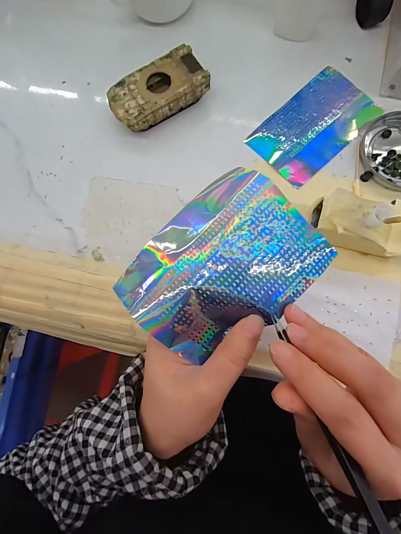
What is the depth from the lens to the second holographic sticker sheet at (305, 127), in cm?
26.0
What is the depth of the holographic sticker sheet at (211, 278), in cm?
17.1
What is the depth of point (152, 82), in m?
0.249
